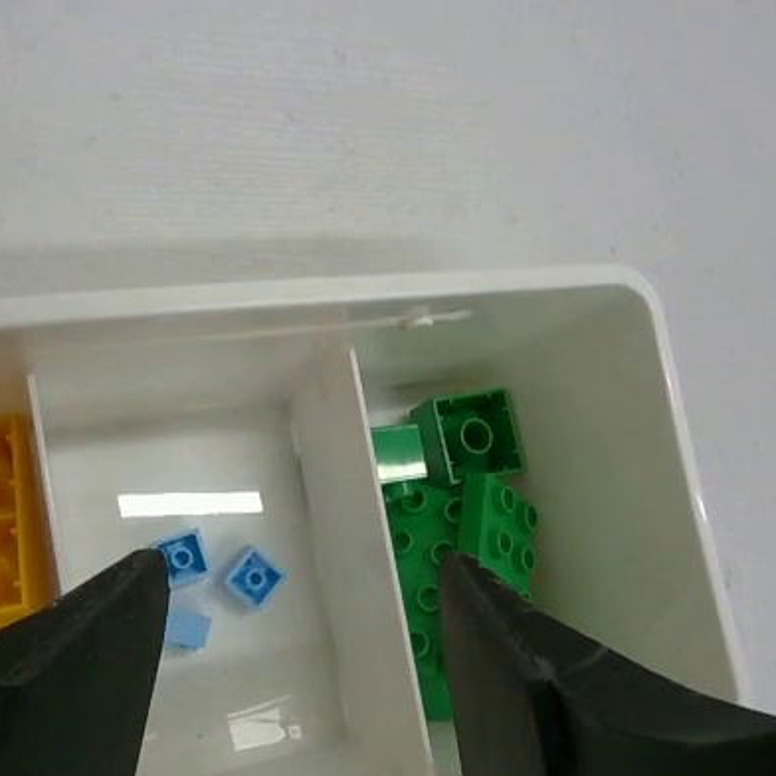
Laterally, the green brick near x=499, y=521 lies away from the gripper tips by 6.0 centimetres right.
The lateral correction needed for the small blue lego near x=252, y=577 is to the left.
Taken left-right from the claw, the light-blue lego near x=187, y=630 is located 4.3 centimetres left.
The depth of the small blue lego near x=252, y=577 is 26.4 centimetres.
